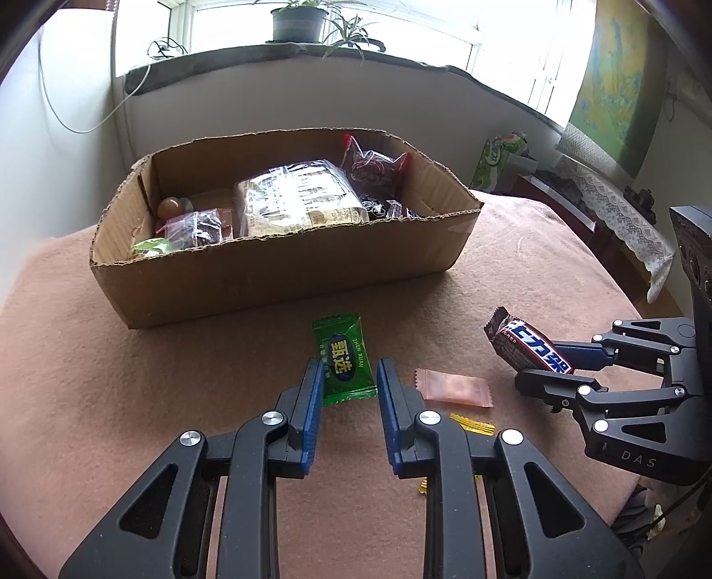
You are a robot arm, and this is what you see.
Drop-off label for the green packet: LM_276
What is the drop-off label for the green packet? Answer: LM_276
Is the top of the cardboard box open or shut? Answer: The top of the cardboard box is open.
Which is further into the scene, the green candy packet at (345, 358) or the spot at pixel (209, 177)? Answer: spot at pixel (209, 177)
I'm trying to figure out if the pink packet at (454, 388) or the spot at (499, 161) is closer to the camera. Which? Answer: pink packet
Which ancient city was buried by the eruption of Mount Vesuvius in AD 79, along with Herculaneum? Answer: Pompeii
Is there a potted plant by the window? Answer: Yes, a potted plant sits on the windowsill.
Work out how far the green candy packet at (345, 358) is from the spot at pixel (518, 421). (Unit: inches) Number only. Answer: 4.7
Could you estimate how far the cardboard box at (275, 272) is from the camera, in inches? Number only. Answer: 5.7
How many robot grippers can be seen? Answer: Two robot grippers can be seen.
